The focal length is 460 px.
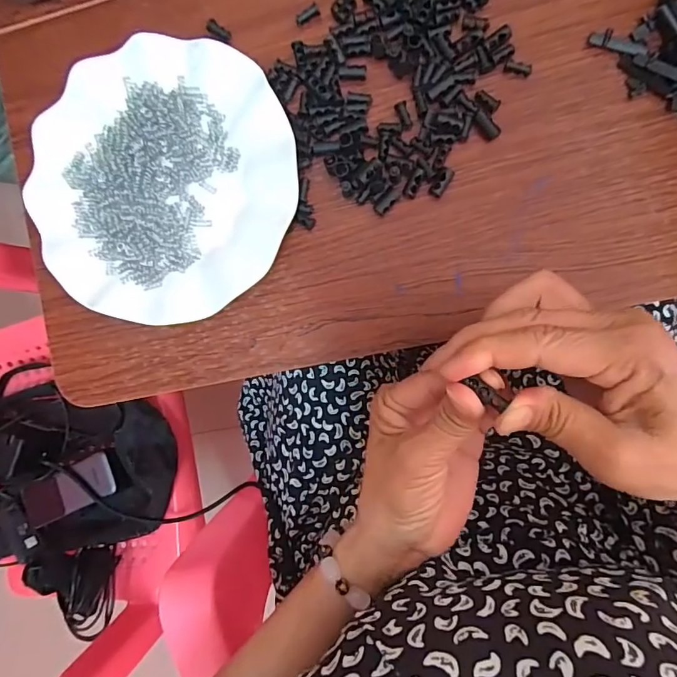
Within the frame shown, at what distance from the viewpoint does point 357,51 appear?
30.9cm

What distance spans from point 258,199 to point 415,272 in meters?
0.12

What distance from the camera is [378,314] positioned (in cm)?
31.7

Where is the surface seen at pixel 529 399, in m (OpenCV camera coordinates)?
(0.087, 0.028, 0.210)

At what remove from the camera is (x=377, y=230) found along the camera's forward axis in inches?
12.47

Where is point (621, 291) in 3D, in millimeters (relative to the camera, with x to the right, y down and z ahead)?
(180, -30, 296)

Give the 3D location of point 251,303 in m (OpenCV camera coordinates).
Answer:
(-0.062, -0.025, 0.330)

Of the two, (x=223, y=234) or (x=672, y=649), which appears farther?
(x=223, y=234)

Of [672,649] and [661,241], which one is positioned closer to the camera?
[672,649]

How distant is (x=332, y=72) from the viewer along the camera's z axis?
1.022 ft

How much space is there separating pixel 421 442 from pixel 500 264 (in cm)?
14.4

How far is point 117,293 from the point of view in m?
0.32

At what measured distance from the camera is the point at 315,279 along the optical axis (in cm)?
32.4

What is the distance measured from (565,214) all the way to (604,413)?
150 mm

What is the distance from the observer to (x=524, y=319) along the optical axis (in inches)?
8.52

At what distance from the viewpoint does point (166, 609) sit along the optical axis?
14.44 inches

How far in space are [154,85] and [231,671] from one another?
39.1 centimetres

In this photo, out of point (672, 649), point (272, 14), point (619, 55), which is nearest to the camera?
point (672, 649)

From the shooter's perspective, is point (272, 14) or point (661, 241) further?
point (272, 14)

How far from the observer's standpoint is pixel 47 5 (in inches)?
13.54

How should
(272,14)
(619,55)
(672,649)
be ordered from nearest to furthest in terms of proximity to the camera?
1. (672,649)
2. (619,55)
3. (272,14)

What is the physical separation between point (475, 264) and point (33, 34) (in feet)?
1.20

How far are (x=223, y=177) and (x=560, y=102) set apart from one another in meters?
0.23
